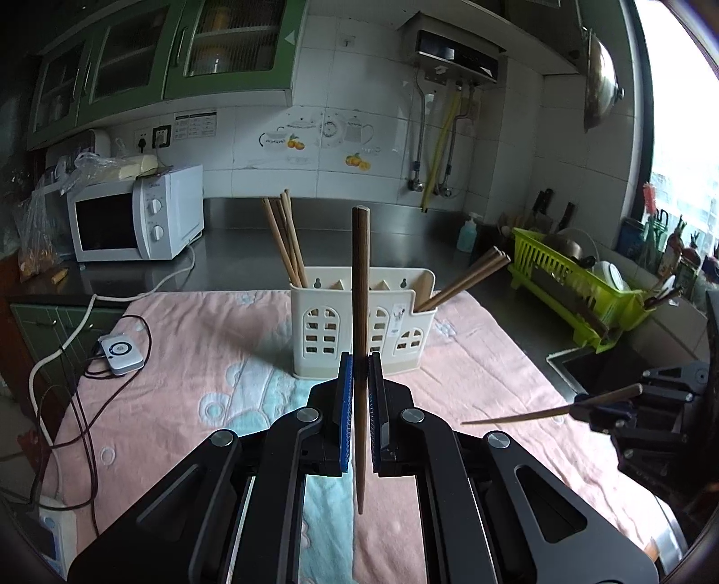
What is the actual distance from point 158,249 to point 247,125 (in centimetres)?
54.8

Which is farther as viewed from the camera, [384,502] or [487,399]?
[487,399]

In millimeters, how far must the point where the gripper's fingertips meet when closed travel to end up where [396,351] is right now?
257

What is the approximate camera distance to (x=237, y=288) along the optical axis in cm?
57.4

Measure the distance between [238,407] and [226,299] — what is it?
273 mm

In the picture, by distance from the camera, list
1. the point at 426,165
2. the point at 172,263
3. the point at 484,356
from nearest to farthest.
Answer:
the point at 484,356 < the point at 172,263 < the point at 426,165

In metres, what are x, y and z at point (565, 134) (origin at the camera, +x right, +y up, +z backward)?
(0.814, 0.624, -0.754)

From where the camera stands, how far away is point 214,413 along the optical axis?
286 millimetres

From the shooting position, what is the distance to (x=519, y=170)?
96.4 centimetres

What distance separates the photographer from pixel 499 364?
435mm

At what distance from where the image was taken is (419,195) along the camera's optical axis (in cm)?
110.5

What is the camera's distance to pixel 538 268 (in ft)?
2.170

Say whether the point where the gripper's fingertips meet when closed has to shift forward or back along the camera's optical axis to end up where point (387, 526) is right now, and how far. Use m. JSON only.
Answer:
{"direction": "forward", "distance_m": 0.067}

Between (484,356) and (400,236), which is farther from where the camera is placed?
(400,236)

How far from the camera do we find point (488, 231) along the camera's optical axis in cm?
103.3

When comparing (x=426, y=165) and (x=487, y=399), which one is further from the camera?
(x=426, y=165)

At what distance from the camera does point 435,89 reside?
0.876m

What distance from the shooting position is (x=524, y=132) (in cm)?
87.8

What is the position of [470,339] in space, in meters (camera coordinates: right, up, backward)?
(0.207, -0.094, -0.497)

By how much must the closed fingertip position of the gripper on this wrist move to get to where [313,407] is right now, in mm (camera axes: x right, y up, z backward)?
(-15, -3, 48)

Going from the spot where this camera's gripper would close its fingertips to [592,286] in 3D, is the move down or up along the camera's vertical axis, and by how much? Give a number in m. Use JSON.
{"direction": "up", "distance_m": 0.045}

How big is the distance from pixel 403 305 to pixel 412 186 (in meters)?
0.870

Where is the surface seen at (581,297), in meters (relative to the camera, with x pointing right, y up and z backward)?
(0.546, -0.018, -0.531)

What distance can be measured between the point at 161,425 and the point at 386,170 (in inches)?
42.11

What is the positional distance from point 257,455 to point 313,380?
0.314 m

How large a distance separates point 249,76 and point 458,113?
82.4cm

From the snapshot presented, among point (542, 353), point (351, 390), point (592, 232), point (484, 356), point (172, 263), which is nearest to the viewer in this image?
point (351, 390)
